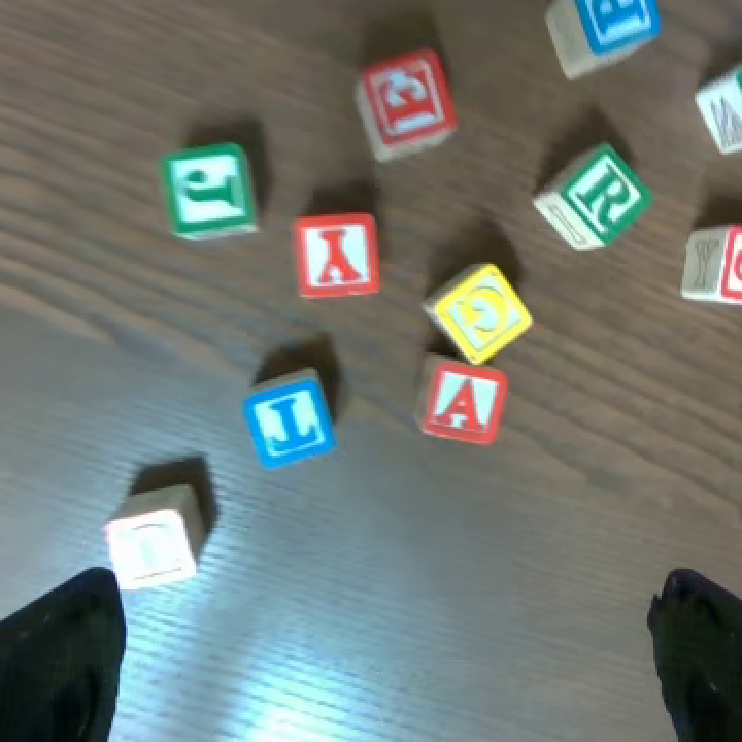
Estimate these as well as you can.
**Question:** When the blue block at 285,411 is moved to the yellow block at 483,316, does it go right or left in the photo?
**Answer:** right

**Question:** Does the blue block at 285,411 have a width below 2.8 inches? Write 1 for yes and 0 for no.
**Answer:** 1

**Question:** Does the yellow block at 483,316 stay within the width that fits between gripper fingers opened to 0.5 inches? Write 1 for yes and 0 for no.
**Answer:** 0

